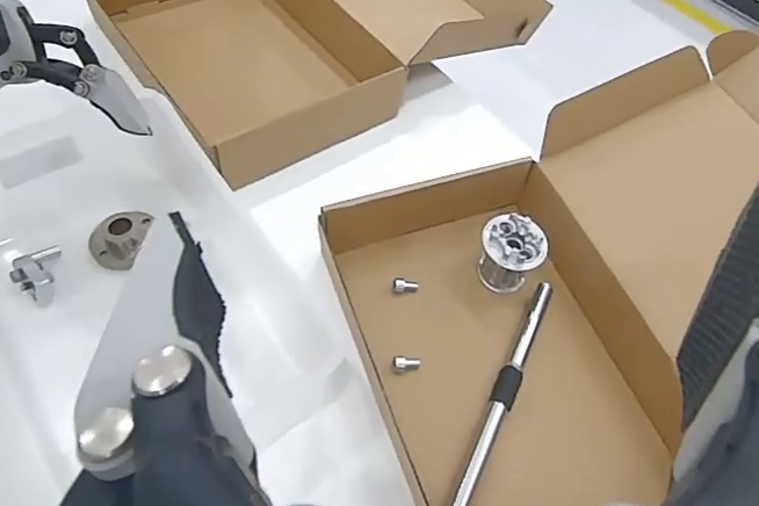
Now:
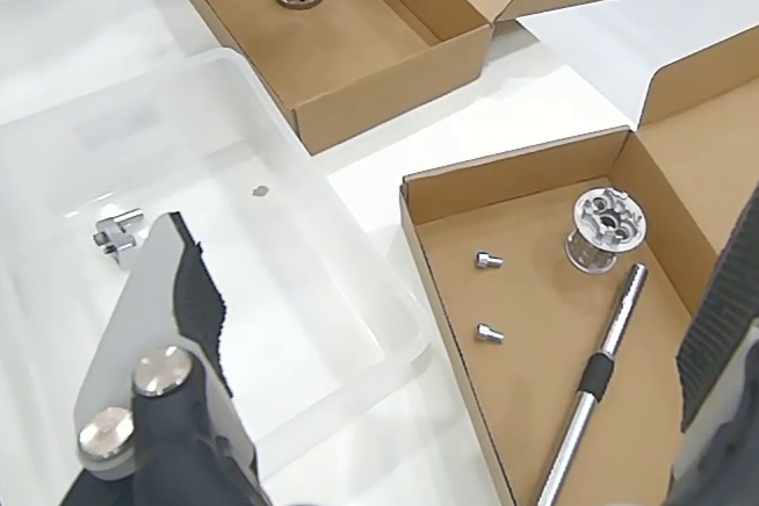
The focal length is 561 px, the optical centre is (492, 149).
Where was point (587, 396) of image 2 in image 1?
[498, 406]
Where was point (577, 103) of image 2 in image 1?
[484, 138]
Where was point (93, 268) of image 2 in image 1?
[9, 306]
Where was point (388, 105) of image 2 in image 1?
[308, 142]
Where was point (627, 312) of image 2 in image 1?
[534, 327]
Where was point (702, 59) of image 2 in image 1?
[594, 96]
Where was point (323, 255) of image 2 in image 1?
[243, 287]
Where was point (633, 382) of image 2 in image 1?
[544, 394]
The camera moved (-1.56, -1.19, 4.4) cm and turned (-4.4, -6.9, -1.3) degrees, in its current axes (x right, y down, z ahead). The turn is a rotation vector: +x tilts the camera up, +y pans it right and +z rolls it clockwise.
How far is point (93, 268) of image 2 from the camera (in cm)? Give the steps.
Same point in image 1: (9, 306)
Lens distortion: too large to triangulate
Estimated depth ≈ 41.1 cm
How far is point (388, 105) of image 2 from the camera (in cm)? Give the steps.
Same point in image 1: (308, 142)
Lens distortion: small
Corrected for the turn = (308, 142) rotated by (4.4, 6.9, 1.3) degrees = (380, 96)
Disparity in y = 96 - 105 = -9 px, too small to triangulate
Estimated depth ≈ 52.5 cm
